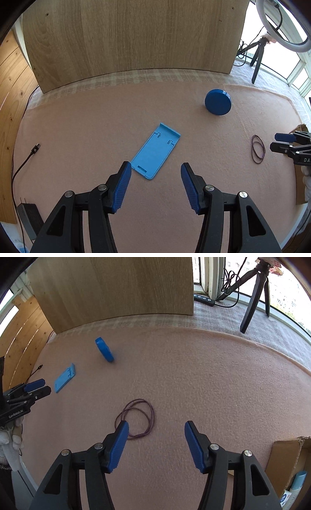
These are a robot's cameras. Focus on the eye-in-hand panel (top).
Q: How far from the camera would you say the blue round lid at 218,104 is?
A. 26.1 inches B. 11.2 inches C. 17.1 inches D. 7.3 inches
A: D
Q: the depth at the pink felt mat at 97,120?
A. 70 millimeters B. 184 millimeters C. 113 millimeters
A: B
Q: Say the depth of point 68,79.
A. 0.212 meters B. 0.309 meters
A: A
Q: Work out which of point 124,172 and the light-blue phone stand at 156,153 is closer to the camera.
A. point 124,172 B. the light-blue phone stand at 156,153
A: A
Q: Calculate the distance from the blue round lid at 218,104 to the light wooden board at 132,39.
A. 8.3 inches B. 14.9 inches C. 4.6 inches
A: A
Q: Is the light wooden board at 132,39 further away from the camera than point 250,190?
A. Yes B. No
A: A
